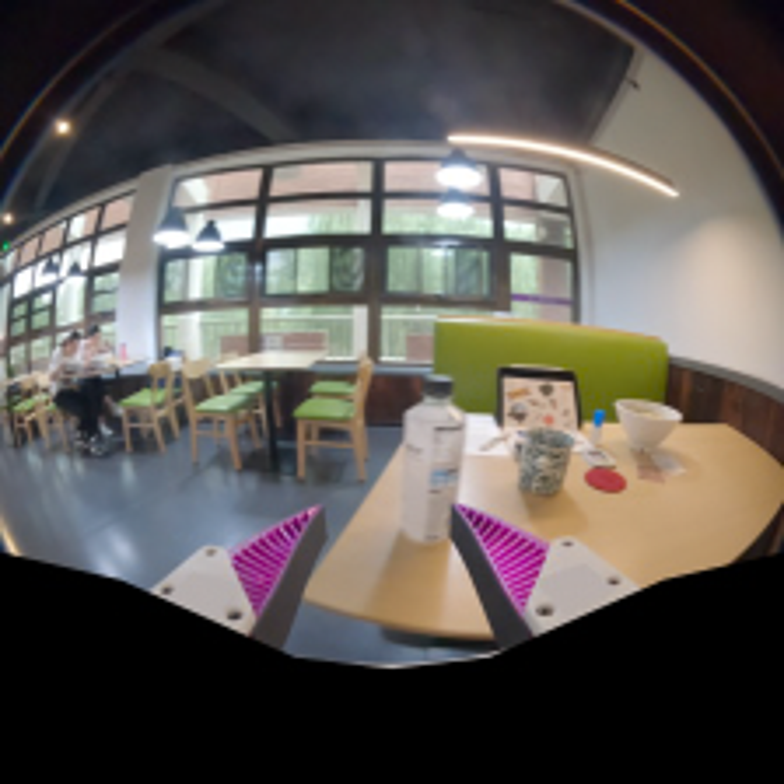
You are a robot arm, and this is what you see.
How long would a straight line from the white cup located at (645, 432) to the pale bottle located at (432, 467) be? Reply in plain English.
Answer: About 22 in, straight-line.
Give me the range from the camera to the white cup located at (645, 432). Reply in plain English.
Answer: 20 in or so.
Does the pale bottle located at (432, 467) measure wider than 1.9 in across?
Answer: yep
